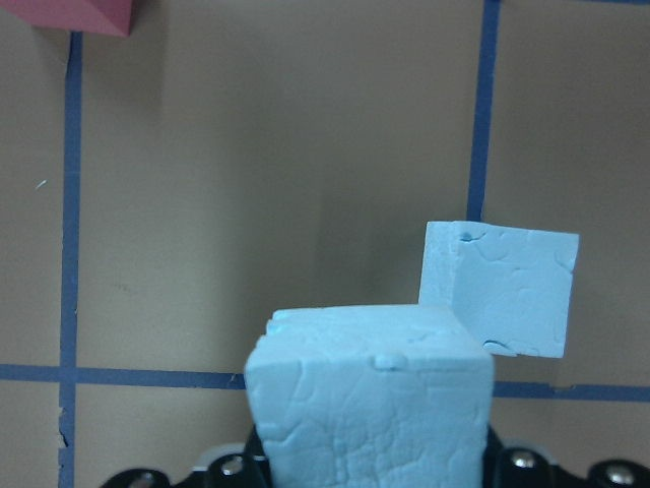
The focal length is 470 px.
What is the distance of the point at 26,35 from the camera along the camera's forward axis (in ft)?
0.904

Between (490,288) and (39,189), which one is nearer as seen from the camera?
(490,288)

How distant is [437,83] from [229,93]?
0.123 metres

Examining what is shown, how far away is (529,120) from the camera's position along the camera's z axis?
281mm

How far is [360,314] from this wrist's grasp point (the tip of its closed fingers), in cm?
3.8

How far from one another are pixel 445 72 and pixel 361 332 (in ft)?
0.666

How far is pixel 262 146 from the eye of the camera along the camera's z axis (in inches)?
11.05

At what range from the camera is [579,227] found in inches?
11.21

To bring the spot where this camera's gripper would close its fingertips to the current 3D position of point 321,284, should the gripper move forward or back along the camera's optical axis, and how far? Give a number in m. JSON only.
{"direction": "forward", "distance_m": 0.126}

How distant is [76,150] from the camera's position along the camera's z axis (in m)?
0.280

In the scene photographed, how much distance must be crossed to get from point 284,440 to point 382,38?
0.238 m

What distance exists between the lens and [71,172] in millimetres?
281

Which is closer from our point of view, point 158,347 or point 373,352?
point 373,352

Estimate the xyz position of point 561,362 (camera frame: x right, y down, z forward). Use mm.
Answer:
(144, 72, 289)

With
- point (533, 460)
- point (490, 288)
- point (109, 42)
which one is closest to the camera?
point (533, 460)

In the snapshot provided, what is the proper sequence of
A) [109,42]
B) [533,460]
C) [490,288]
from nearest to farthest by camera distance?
1. [533,460]
2. [490,288]
3. [109,42]

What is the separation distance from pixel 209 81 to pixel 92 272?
134 mm

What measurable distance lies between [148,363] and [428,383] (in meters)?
0.221

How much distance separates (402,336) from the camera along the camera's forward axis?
0.130 meters

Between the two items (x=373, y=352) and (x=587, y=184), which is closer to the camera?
(x=373, y=352)

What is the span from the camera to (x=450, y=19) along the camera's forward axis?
277 millimetres

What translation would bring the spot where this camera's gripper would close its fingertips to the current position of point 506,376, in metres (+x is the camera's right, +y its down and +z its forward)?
(0.097, 0.023, 0.130)

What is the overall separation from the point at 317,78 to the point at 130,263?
0.517ft

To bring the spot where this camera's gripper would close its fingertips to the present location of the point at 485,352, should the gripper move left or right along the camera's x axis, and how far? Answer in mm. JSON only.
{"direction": "right", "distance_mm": 28}

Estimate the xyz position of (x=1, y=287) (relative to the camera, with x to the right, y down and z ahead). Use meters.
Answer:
(-0.198, 0.025, 0.285)

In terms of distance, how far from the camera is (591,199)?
28.4 cm

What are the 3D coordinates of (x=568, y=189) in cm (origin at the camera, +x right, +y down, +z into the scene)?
(14.5, -3.4, 28.3)
